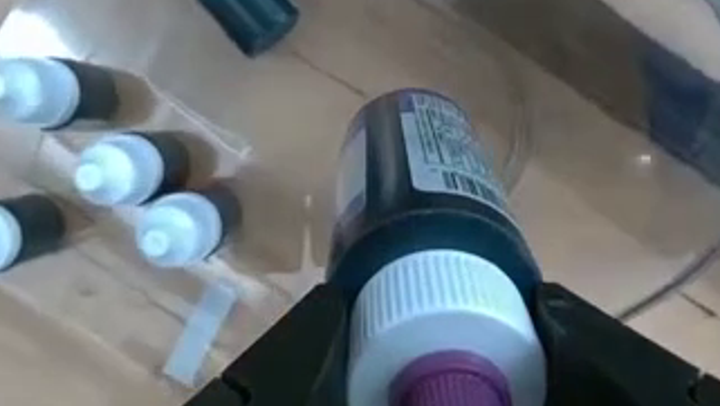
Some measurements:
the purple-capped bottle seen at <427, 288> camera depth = 9 cm
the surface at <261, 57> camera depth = 21 cm
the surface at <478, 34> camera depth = 20 cm
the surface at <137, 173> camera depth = 17 cm
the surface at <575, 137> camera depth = 21 cm
